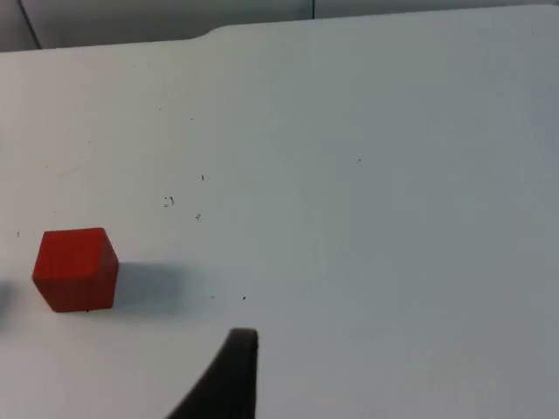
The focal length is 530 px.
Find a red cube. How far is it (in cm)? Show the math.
Pixel: (76, 269)
Edges: (32, 272), (117, 268)
Span in the image = sqrt((117 - 32)**2 + (272 - 268)**2) = 85 px
Real span ~ 7.1 cm
Distance = focal length * real span / span in the image = 530 * 7.1 / 85 = 44.3 cm
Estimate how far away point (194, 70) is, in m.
0.677
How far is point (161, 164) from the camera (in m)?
0.568
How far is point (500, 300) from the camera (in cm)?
44.6
